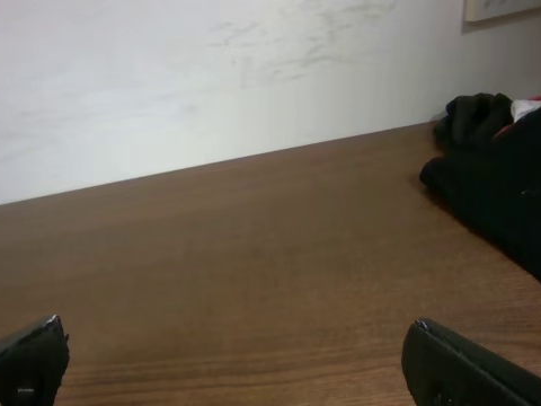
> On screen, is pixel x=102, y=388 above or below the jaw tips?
Below
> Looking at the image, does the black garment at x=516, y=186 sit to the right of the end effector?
Yes
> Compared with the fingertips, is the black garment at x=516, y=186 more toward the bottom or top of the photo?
Top
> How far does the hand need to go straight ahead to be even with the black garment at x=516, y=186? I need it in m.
0.264
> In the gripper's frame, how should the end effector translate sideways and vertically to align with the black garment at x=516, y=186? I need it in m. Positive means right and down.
[0.279, 0.065]
